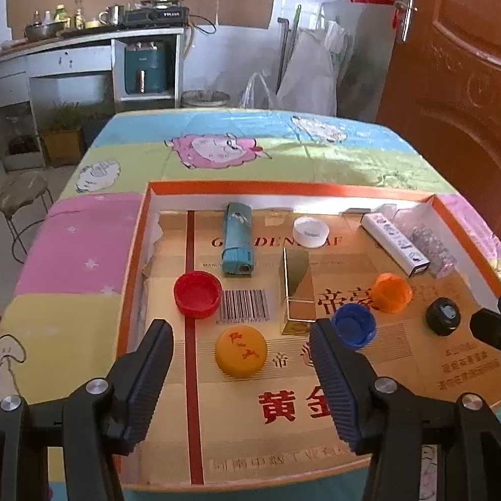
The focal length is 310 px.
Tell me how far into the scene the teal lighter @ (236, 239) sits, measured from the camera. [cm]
It's about 23.1cm away.
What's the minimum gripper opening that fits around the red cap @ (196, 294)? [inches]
The red cap @ (196, 294): about 1.2in.
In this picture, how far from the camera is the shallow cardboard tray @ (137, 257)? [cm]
Its depth is about 20.1cm.
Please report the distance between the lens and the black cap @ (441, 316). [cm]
Looks like 19.3cm.
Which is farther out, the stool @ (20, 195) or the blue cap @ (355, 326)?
It would be the stool.
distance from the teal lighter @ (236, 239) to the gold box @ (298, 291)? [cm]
They're about 6.6cm apart.
